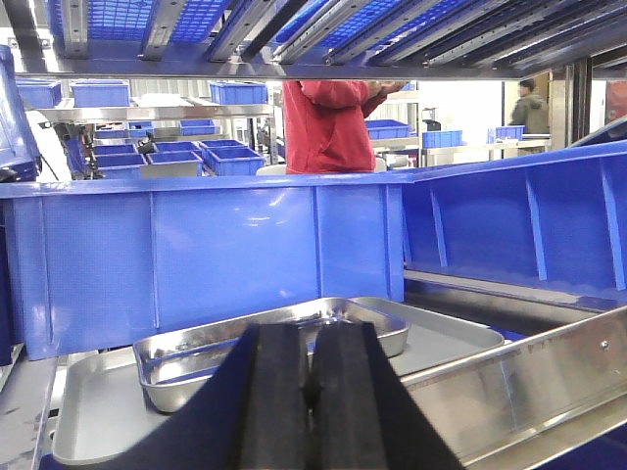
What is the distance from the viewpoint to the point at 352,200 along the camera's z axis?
653mm

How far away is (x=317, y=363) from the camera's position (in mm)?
96

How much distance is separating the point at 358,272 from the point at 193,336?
246 millimetres

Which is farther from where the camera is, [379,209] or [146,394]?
[379,209]

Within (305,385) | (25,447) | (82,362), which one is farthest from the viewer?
(82,362)

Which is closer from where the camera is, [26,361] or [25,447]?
[25,447]

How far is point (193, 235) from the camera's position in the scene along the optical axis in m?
0.55

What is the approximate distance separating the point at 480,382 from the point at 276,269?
31.5 cm

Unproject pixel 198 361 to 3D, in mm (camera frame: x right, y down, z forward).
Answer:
(-98, 143, 472)

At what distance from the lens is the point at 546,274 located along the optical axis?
0.59m

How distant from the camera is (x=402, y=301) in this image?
2.289 ft

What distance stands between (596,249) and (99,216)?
532 mm

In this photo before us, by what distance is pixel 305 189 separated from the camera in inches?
24.43

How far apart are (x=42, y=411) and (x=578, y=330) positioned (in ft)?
1.36

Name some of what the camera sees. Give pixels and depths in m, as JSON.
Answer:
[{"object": "blue bin wall", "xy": [206, 265], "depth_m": 0.558}, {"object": "steel shelf rail", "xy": [529, 376], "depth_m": 0.354}, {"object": "small silver tray", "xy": [186, 368], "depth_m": 0.461}, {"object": "larger silver tray", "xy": [97, 421], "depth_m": 0.370}]

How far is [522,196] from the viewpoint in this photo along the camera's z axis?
609 mm

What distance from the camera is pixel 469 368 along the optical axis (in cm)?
32.4

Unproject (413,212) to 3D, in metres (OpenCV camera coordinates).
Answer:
(0.182, -0.002, 0.772)
